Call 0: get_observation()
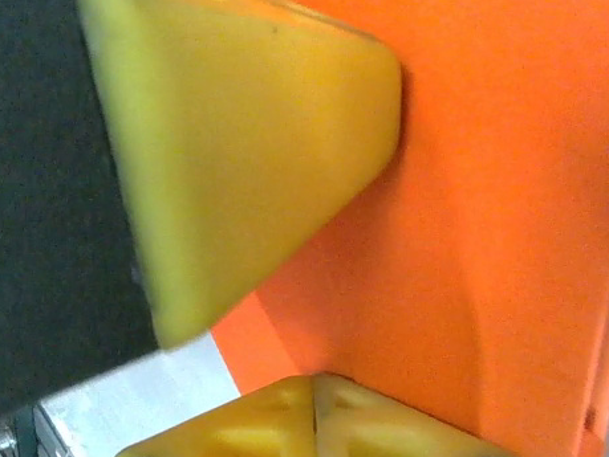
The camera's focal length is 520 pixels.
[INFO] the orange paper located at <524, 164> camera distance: 5.7 centimetres
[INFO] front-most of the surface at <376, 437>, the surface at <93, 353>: the surface at <93, 353>
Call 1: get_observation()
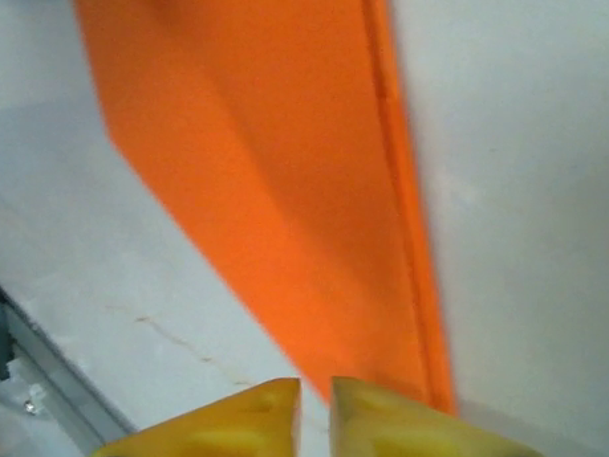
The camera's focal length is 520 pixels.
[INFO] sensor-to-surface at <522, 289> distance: 7.7 centimetres
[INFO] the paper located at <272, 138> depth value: 10.1 centimetres
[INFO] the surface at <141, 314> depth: 17.2 centimetres
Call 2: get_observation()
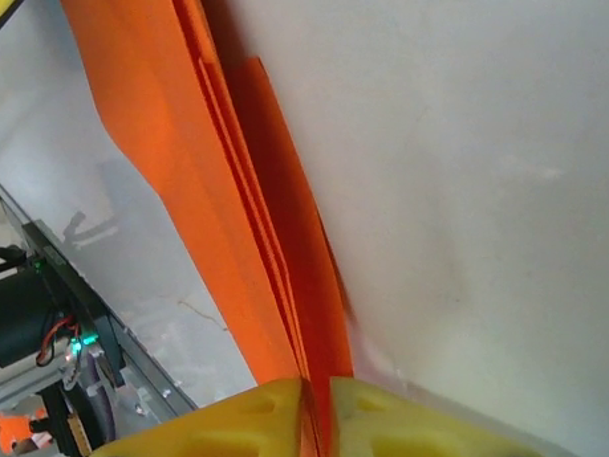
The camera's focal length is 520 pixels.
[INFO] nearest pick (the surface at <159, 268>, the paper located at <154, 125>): the paper located at <154, 125>
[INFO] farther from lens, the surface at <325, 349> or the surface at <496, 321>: the surface at <325, 349>
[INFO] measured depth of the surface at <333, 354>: 9.7 centimetres
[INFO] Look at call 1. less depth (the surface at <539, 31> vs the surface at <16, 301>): the surface at <539, 31>
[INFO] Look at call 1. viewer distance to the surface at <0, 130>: 20.5 centimetres
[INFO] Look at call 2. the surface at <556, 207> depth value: 5.5 centimetres
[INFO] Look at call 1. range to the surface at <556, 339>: 7.6 centimetres
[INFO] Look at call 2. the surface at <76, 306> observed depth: 37.1 centimetres
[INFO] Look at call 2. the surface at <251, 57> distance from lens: 8.8 centimetres
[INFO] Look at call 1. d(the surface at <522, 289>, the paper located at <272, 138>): 5.3 centimetres
